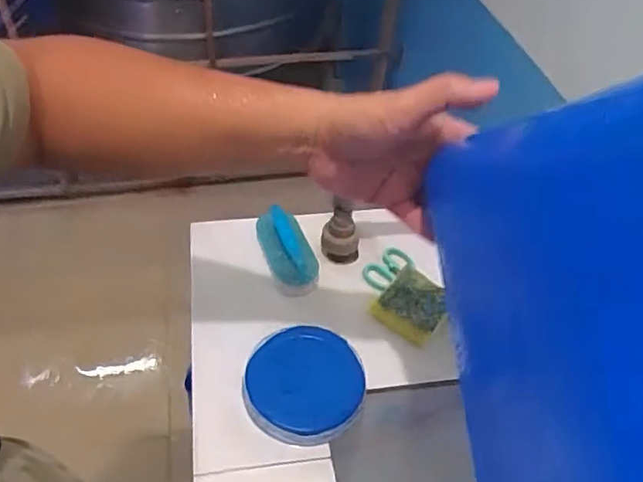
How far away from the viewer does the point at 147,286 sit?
73.43 inches

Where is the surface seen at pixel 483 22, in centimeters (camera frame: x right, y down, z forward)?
(35.8, -48.5, 130.3)

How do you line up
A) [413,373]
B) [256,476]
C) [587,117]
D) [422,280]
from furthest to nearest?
[422,280]
[413,373]
[256,476]
[587,117]

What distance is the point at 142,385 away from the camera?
1.62m

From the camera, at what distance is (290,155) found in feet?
1.38

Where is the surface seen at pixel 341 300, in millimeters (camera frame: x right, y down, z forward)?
(22, 69, 668)

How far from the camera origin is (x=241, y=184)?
1.94m

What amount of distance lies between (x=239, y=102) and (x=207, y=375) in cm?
34.2

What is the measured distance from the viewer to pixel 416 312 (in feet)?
2.10

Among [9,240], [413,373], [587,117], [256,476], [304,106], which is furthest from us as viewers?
[9,240]

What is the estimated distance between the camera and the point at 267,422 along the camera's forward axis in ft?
1.77

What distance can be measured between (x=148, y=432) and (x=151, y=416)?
52mm

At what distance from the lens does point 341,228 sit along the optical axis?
2.221 feet

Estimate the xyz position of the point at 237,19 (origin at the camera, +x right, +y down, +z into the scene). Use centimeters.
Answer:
(-25.5, -67.1, 173.3)

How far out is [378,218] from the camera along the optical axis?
787 millimetres

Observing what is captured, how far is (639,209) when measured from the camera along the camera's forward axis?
263 mm

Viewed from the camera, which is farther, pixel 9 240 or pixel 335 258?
pixel 9 240

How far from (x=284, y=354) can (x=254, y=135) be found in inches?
10.14

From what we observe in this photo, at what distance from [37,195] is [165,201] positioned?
43.2 cm

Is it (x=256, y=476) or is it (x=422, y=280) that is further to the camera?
(x=422, y=280)

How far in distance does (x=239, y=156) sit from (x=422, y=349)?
0.31m

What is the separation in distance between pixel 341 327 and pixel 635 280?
1.243 feet

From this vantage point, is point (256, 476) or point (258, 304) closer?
point (256, 476)
